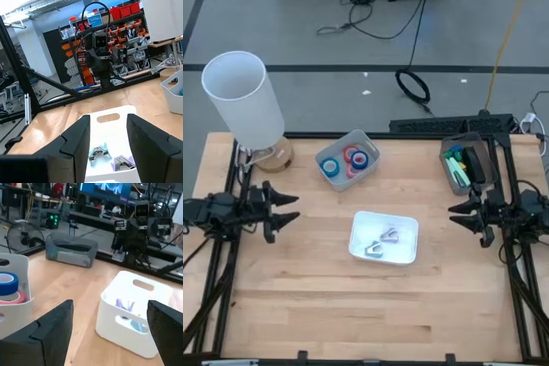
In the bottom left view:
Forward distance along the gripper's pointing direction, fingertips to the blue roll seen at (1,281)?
roughly 21.2 cm
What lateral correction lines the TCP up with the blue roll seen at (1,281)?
left: 20.0 cm
